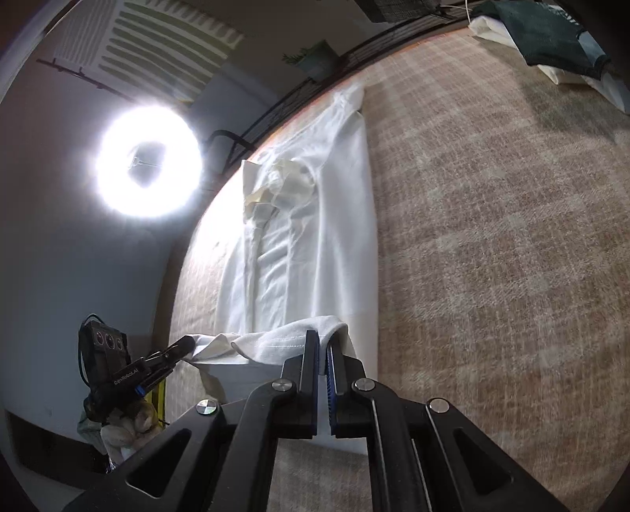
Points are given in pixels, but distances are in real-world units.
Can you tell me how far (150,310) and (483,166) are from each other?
108.86 inches

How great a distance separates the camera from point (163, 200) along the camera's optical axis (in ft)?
1.747

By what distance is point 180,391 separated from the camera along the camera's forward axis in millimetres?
354

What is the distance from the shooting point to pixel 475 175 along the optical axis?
12.1 centimetres

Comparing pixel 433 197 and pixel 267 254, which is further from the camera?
pixel 267 254

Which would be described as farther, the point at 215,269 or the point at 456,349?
the point at 215,269

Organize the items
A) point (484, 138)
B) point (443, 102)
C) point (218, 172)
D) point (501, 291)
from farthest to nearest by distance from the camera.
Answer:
point (218, 172)
point (443, 102)
point (484, 138)
point (501, 291)

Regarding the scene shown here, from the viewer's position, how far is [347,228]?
17.6 centimetres

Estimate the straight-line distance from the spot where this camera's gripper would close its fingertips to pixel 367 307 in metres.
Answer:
0.036

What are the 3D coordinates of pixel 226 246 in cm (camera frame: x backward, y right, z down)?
(-35.1, -13.7, -4.0)

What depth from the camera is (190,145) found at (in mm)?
503

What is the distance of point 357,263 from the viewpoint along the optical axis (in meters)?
0.159

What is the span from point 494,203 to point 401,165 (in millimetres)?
80

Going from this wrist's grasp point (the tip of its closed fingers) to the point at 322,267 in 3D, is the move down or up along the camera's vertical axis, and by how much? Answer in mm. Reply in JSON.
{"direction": "up", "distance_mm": 40}

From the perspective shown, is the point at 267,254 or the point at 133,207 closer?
the point at 267,254

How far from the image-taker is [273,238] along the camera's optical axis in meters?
0.249

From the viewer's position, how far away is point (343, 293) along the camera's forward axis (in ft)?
0.525

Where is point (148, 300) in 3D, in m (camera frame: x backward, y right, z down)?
(-2.096, -1.774, 0.291)

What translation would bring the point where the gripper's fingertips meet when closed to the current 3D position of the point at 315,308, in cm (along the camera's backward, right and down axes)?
(-4.3, -0.2, -1.1)

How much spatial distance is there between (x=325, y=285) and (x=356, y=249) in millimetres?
35

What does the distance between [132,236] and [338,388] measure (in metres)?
2.734

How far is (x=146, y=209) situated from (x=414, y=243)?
0.654 meters

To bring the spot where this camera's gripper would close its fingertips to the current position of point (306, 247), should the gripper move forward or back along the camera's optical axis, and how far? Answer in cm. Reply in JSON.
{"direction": "forward", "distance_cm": 7.4}

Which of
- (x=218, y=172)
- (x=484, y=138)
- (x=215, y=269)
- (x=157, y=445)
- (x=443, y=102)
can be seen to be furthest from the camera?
(x=218, y=172)

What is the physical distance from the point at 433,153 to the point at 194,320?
0.401 m

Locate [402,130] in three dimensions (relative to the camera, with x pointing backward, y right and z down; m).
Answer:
(-0.177, 0.074, -0.124)

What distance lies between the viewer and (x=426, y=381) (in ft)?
0.345
